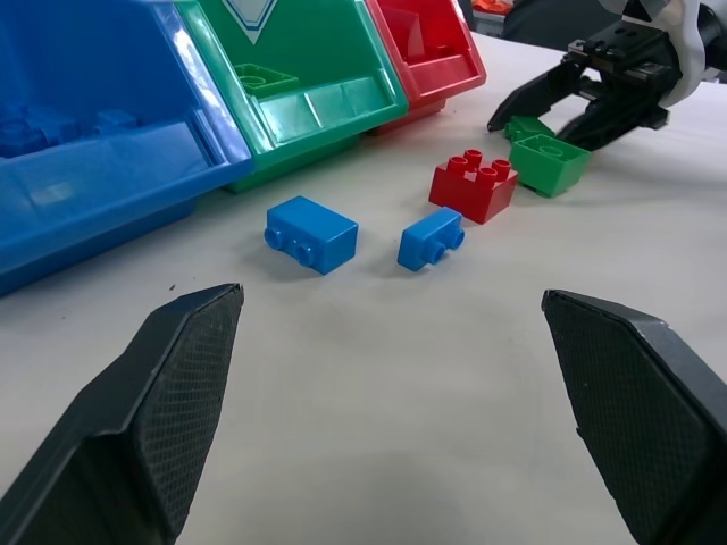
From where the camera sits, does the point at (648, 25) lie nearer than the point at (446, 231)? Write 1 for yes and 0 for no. 0
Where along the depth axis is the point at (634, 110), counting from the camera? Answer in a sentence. I'd estimate 280 millimeters.
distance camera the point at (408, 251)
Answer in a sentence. The depth is 186 millimeters.
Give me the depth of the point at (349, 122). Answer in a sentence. I'd say 235 millimeters.
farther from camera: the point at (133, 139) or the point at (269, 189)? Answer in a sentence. The farther one is the point at (269, 189).
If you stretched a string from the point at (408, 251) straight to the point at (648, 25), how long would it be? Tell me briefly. About 234 millimeters.
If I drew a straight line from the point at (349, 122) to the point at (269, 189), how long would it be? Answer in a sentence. It's about 55 millimeters.
